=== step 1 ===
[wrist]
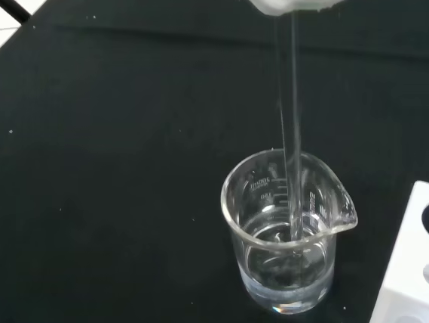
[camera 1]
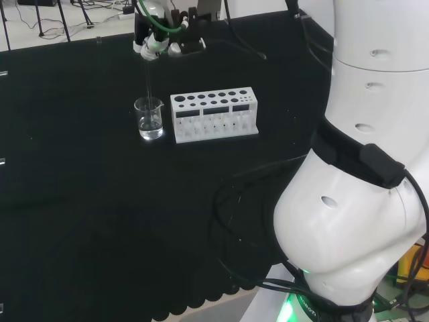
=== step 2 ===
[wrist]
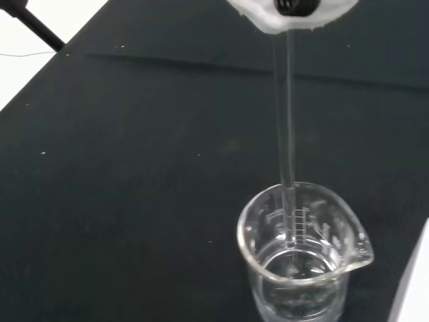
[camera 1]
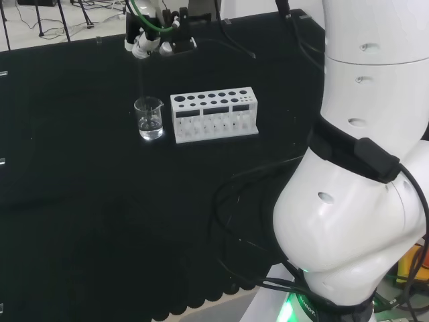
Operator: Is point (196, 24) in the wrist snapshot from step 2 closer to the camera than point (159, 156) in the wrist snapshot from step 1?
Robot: no
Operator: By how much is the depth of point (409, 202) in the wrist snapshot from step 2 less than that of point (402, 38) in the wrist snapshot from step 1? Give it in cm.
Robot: 13.1 cm
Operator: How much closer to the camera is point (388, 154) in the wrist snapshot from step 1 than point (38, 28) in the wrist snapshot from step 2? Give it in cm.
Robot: 20.4 cm
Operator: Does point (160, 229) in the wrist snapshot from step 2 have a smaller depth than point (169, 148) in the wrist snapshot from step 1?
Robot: yes
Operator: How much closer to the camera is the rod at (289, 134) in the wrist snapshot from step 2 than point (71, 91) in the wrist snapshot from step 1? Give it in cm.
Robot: 8.7 cm
